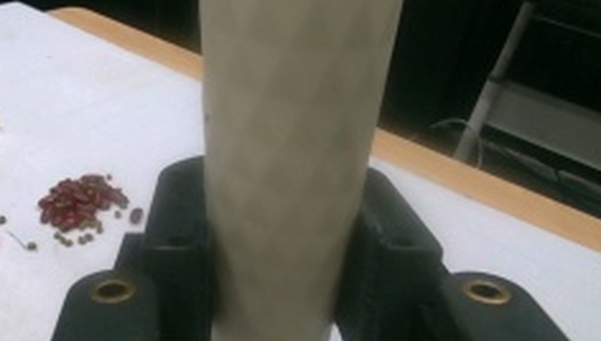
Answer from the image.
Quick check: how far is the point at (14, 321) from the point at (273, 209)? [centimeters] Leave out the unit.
26.3

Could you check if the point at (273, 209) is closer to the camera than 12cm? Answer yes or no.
yes

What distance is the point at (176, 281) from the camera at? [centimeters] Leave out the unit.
7.5

